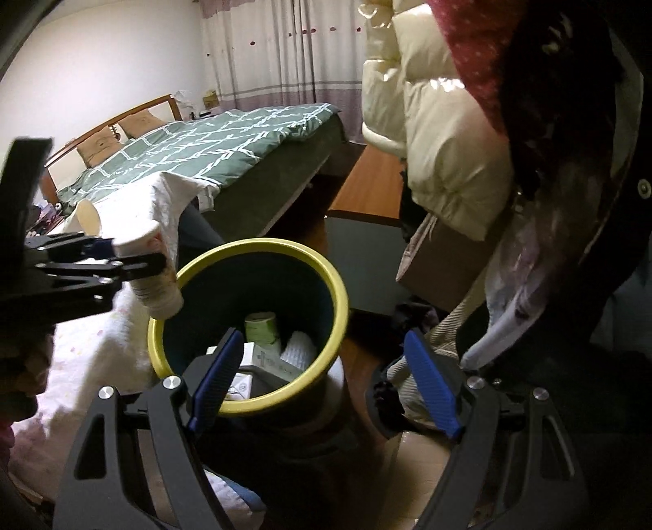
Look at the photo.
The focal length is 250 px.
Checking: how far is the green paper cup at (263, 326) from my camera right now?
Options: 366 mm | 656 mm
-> 366 mm
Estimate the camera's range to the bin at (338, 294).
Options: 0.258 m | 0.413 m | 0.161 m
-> 0.258 m
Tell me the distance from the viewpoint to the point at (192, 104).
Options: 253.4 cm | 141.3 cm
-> 253.4 cm
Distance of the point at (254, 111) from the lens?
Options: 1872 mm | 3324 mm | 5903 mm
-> 1872 mm
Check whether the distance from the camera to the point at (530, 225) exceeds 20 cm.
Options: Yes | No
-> No
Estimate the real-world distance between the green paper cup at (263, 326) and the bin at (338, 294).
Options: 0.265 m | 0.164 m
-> 0.164 m
